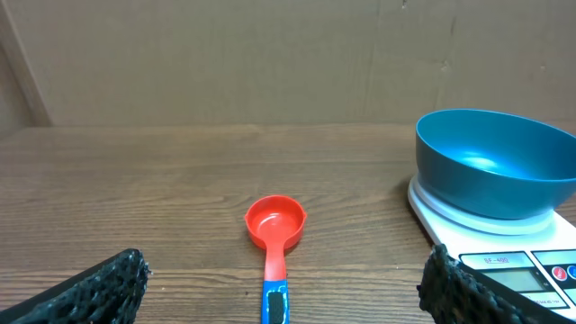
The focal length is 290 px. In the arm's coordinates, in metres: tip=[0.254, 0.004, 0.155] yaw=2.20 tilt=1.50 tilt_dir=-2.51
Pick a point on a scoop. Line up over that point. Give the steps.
Scoop: pixel (274, 217)
Spot straight below the gripper: below the picture
Gap right in the picture ≈ -0.015 m
Gap up in the picture ≈ 0.197 m
Picture right, in the arm's axes = (cos(yaw), sin(yaw)) = (cos(2.20), sin(2.20)) = (-0.589, 0.808)
Picture up, in the arm's axes = (-sin(yaw), cos(yaw)) = (-0.808, -0.589)
Move = gap right × picture right + gap up × picture up = -0.015 × (-0.589, 0.808) + 0.197 × (-0.808, -0.589) = (-0.150, -0.128) m
Goal = tip + move = (0.254, 0.004) + (-0.150, -0.128) = (0.104, -0.124) m
Length of the move = √((-0.150)² + (-0.128)²) = 0.197 m
Lined up to begin with (within 0.02 m)? 0.197 ≥ 0.02, so no
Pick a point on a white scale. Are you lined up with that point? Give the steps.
White scale: pixel (520, 251)
Spot straight below the gripper: below the picture
Gap right in the picture ≈ 0.228 m
Gap up in the picture ≈ 0.138 m
Picture right, in the arm's axes = (cos(yaw), sin(yaw)) = (cos(2.20), sin(2.20)) = (-0.589, 0.808)
Picture up, in the arm's axes = (-sin(yaw), cos(yaw)) = (-0.808, -0.589)
Move = gap right × picture right + gap up × picture up = 0.228 × (-0.589, 0.808) + 0.138 × (-0.808, -0.589) = (-0.246, 0.103) m
Goal = tip + move = (0.254, 0.004) + (-0.246, 0.103) = (0.008, 0.107) m
Length of the move = √((-0.246)² + 0.103²) = 0.267 m
Lined up (within 0.02 m)? 0.267 ≥ 0.02, so no
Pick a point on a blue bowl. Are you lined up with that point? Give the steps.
Blue bowl: pixel (497, 157)
Spot straight below the gripper: below the picture
Gap right in the picture ≈ 0.275 m
Gap up in the picture ≈ 0.270 m
Picture right, in the arm's axes = (cos(yaw), sin(yaw)) = (cos(2.20), sin(2.20)) = (-0.589, 0.808)
Picture up, in the arm's axes = (-sin(yaw), cos(yaw)) = (-0.808, -0.589)
Move = gap right × picture right + gap up × picture up = 0.275 × (-0.589, 0.808) + 0.270 × (-0.808, -0.589) = (-0.380, 0.063) m
Goal = tip + move = (0.254, 0.004) + (-0.380, 0.063) = (-0.126, 0.067) m
Length of the move = √((-0.380)² + 0.063²) = 0.385 m
Lined up (within 0.02 m)? 0.385 ≥ 0.02, so no
